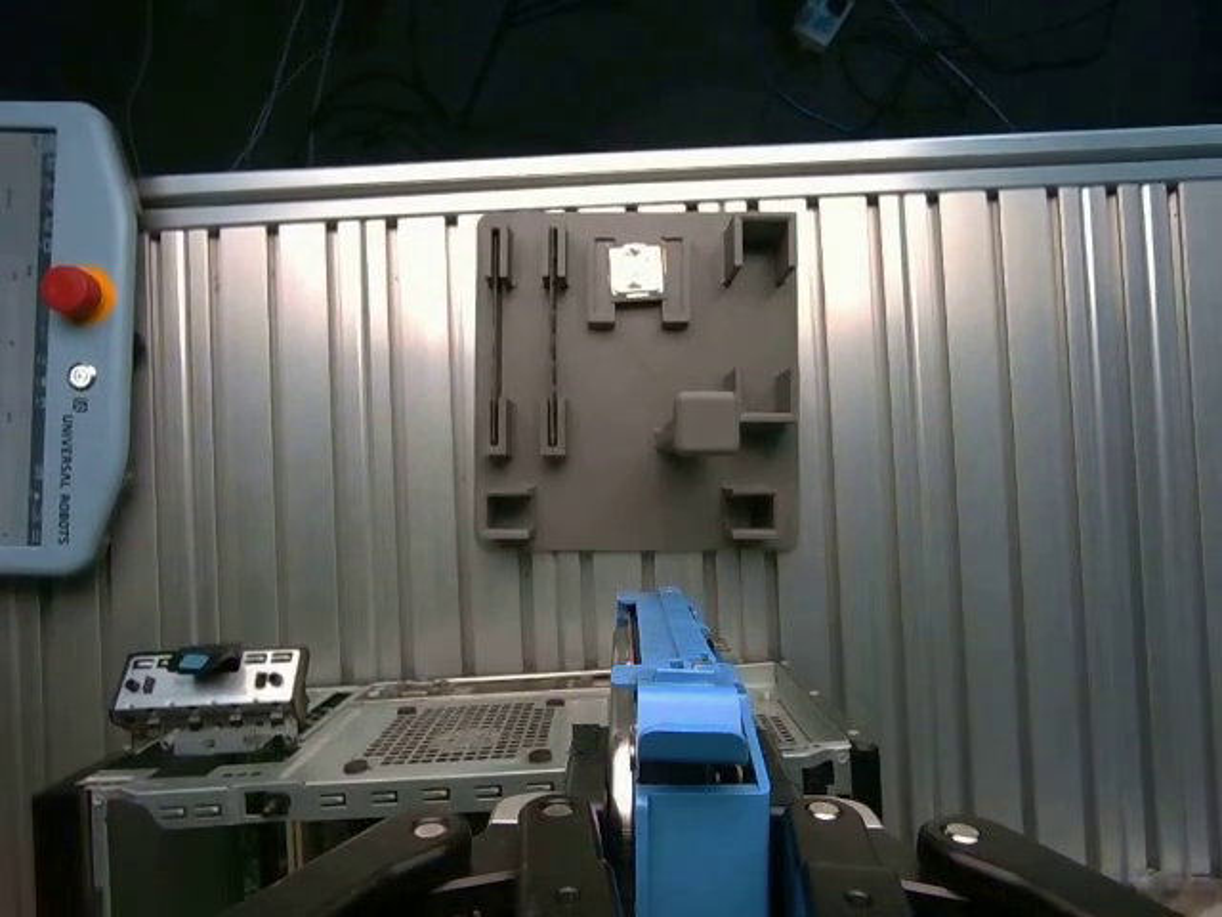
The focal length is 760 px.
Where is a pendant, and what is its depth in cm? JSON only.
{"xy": [56, 344], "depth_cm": 46.3}
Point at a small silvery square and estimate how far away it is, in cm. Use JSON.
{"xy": [638, 270], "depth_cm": 47.6}
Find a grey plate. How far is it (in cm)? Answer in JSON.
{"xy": [638, 438], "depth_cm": 48.5}
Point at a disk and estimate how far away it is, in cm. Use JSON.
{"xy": [684, 755], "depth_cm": 11.3}
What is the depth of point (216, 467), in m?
0.496
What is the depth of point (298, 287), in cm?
49.8
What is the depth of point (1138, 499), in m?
0.485
